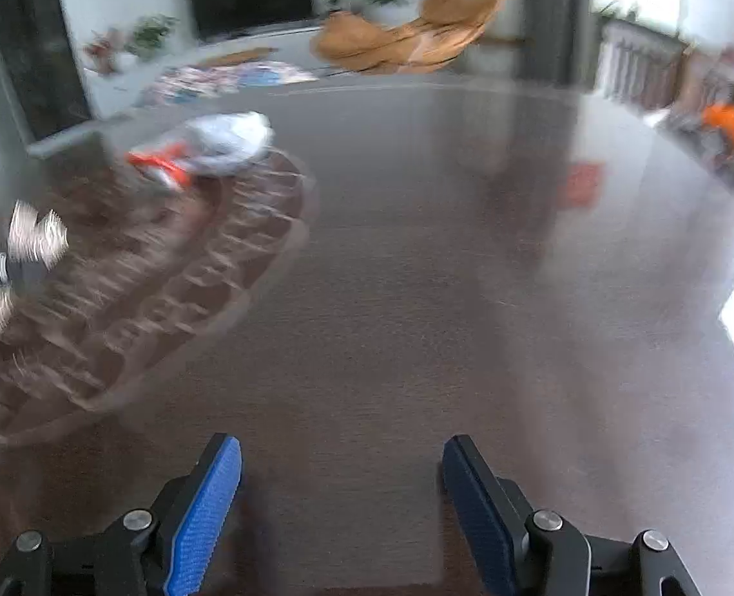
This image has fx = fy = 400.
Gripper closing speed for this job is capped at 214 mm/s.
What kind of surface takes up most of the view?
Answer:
It is a dark, shiny tabletop with a curved far edge.
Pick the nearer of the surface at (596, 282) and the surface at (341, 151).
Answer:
the surface at (596, 282)
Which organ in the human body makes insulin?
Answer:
The pancreas
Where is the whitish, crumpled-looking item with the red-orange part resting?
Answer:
It is on the dark round patterned area at the left of the table.
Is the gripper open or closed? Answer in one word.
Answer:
Open
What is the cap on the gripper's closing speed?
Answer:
214 mm/s
